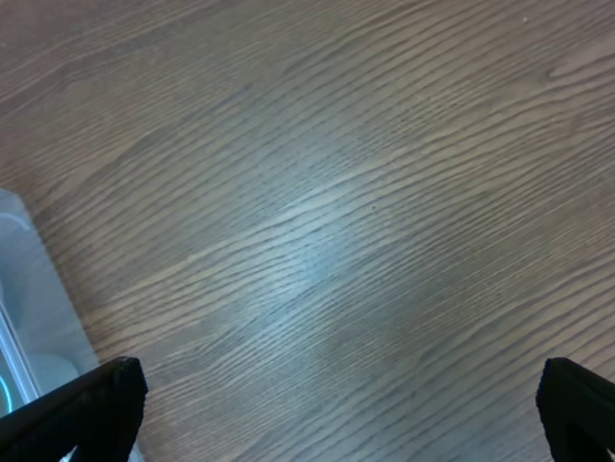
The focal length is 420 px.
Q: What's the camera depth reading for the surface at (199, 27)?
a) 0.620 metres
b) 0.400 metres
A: b
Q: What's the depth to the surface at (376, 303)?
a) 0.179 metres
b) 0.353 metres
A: b
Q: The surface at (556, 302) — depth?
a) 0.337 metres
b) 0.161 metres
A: a
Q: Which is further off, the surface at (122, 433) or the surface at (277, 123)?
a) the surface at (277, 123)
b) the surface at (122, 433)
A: a
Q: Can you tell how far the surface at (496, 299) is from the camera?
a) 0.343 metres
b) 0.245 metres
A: a
